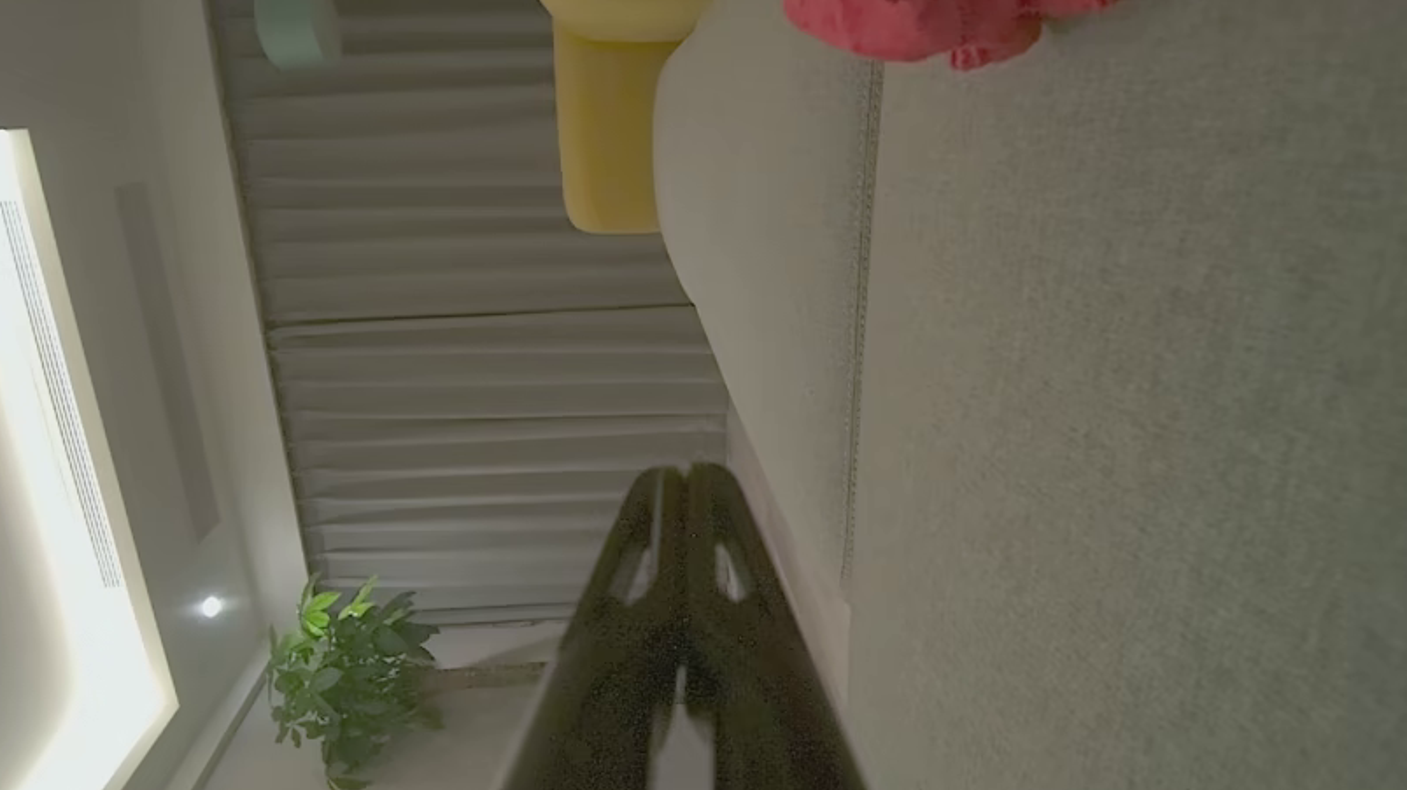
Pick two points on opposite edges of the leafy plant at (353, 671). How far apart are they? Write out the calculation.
Real size ≈ 70.1 cm
Opposite edges: (349, 599), (360, 788)
Size in pixels = √((360 - 349)² + (788 - 599)²) = 189 px
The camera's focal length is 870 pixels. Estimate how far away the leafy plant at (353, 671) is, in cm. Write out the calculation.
Depth = focal length × real size / size in pixels = 870 × 70.1 / 189 = 322.7 cm
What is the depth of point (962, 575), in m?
0.279
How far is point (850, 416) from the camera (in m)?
0.603
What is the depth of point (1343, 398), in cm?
13.7
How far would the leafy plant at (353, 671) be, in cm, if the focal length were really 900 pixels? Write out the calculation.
Depth = focal length × real size / size in pixels = 900 × 70.1 / 189 = 333.8 cm
